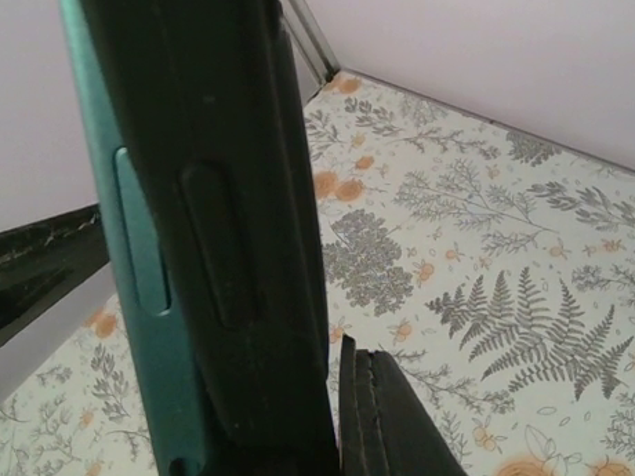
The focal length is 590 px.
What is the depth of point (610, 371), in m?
0.41
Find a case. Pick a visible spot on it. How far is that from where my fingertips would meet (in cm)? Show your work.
Where the fingertips would meet: pixel (329, 390), depth ~ 9.5 cm
Case: pixel (240, 160), depth ~ 4.5 cm
Ahead = object depth - fingertip depth = 4.5 - 9.5 = -5.0 cm
Right of the fingertips ~ -0.8 cm
Down from the fingertips ~ -3.5 cm
Distance = sqrt(ahead**2 + right**2 + down**2) = sqrt((-5.0)**2 + (-0.8)**2 + (-3.5)**2) = 6.2 cm
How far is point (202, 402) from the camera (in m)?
0.06
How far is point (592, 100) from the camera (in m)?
0.48
